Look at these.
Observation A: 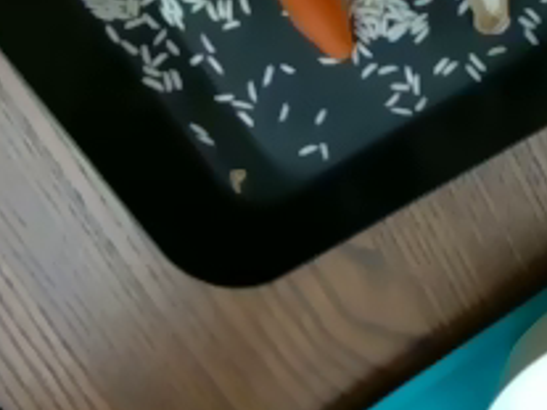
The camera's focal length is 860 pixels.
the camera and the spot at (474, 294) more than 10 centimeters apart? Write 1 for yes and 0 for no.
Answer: 1
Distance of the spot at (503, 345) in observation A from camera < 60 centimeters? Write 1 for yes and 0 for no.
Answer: 1
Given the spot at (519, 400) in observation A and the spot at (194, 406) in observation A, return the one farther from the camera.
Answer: spot at (194, 406) in observation A
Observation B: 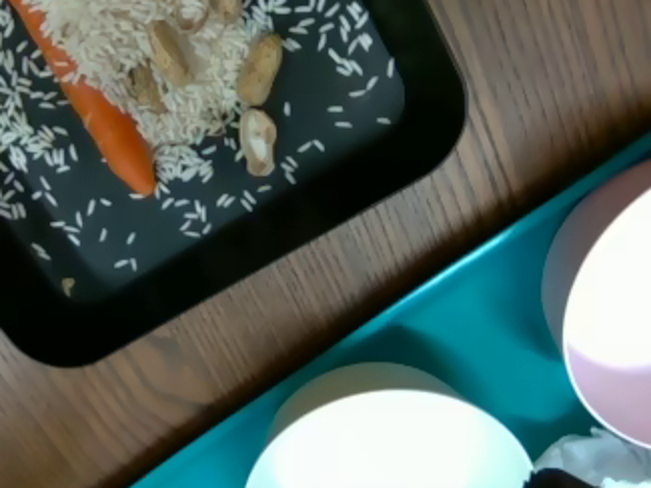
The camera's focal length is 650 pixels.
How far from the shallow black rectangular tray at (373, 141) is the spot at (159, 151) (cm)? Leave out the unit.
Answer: 8.4
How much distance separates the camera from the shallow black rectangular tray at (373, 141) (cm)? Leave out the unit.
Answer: 26.5
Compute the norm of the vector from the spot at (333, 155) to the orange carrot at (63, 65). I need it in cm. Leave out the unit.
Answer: 10.8
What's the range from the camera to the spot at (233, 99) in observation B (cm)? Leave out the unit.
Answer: 24.6
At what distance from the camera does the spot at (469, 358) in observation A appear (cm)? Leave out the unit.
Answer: 29.6
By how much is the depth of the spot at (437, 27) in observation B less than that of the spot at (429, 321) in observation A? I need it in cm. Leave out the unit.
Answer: 6.3
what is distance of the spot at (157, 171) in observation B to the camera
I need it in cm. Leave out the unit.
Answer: 25.5
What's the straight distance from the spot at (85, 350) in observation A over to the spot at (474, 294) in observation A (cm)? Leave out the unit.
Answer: 14.2
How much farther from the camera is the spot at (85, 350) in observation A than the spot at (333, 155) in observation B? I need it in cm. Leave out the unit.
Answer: 6.6
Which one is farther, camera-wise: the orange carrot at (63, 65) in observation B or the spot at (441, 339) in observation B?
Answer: spot at (441, 339) in observation B
